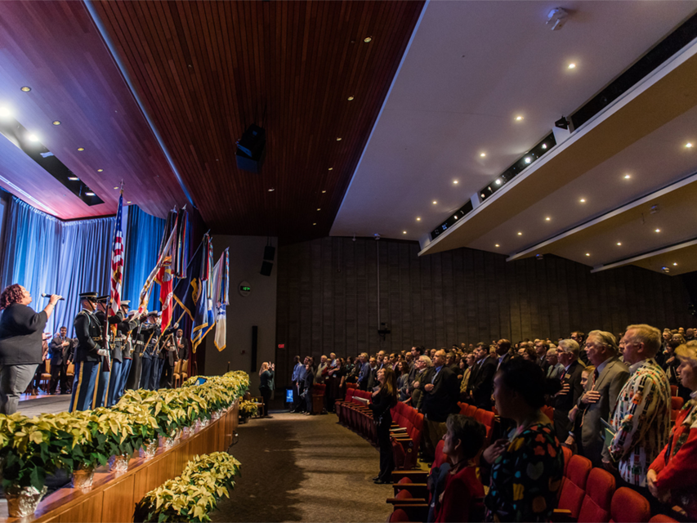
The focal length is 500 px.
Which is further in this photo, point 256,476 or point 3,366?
point 256,476

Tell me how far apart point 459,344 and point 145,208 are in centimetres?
1255

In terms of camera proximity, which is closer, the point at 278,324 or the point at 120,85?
the point at 120,85

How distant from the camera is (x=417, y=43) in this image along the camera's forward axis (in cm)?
699

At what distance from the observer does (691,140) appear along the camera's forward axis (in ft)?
32.9

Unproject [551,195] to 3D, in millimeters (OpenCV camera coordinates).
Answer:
(5590, -1817, 13895)

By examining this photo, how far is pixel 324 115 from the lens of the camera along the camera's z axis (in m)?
8.88

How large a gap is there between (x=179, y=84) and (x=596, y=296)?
1896 cm

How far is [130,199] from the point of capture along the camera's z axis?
1156 cm

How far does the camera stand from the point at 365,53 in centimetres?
708

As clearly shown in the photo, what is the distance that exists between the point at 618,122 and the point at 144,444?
8.94 metres

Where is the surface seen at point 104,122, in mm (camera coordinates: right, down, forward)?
(-3965, -2246, 7908)

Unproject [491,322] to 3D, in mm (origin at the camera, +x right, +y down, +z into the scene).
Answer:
(5699, 2433, 20004)

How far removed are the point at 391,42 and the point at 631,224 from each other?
12348mm

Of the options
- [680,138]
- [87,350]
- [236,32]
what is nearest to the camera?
[87,350]

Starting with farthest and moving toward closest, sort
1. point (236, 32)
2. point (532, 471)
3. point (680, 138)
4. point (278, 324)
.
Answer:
1. point (278, 324)
2. point (680, 138)
3. point (236, 32)
4. point (532, 471)

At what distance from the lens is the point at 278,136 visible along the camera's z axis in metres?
9.55

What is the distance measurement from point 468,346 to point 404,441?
1376 cm

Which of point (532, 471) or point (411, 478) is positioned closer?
point (532, 471)

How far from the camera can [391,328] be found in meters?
19.0

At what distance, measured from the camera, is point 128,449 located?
275cm

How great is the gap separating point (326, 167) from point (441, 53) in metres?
4.78

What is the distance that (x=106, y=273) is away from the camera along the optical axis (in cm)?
1390
